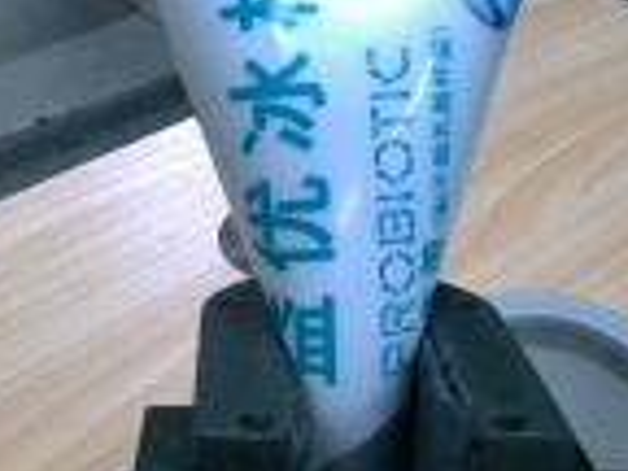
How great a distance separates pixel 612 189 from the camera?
376 millimetres

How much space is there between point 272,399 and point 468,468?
0.017 metres

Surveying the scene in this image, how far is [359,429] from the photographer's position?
9.0 cm

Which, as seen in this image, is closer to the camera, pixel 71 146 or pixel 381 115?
pixel 381 115

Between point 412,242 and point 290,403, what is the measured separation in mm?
18

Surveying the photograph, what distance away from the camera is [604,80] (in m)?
0.436

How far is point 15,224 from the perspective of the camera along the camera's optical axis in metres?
0.345

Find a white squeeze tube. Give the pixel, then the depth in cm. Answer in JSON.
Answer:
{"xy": [346, 45], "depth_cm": 7.7}

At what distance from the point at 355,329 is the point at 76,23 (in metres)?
1.708

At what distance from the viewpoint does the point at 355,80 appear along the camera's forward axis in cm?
7.8

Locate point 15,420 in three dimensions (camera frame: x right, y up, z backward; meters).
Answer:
(-0.091, -0.056, -0.277)

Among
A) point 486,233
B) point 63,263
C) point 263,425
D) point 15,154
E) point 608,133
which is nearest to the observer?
point 263,425

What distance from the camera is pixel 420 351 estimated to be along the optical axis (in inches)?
3.61

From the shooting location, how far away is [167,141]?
1.274 feet

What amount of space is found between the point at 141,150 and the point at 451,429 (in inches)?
12.49

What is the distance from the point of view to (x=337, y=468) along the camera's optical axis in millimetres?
90

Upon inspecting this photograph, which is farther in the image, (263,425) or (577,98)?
(577,98)

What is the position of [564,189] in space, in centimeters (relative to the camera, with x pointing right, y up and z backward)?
(9.6, 1.7, -37.5)
